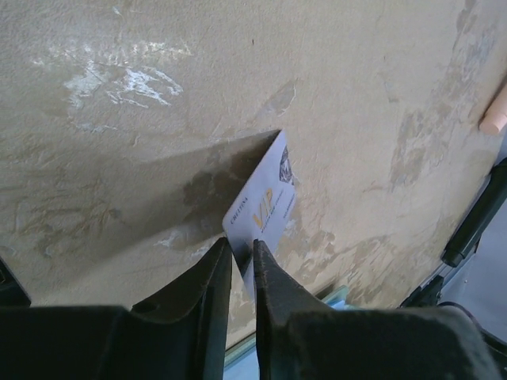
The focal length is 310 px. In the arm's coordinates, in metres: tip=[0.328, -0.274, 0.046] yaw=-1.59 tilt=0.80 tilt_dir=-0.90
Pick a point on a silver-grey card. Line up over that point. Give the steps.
Silver-grey card: at (264, 202)
Spot straight below the gripper: (241, 243)
Offset right in the image ≈ 0.022 m
Offset up in the image ≈ 0.012 m
Image right, in the arm's axes = (cos(yaw), sin(yaw)) = (cos(-1.59), sin(-1.59)) = (-0.019, -1.000)
Image up, in the arm's axes = (-sin(yaw), cos(yaw)) = (1.000, -0.019)
Move = offset right × image right + offset up × image up = 0.022 × (-0.019, -1.000) + 0.012 × (1.000, -0.019) = (0.012, -0.022) m
Goal = tip + move = (0.328, -0.274) + (0.012, -0.022) = (0.340, -0.296) m
Distance to move = √(0.012² + (-0.022)²) = 0.025 m
Lined up before the move (within 0.02 m)? 0.025 ≥ 0.02, so no
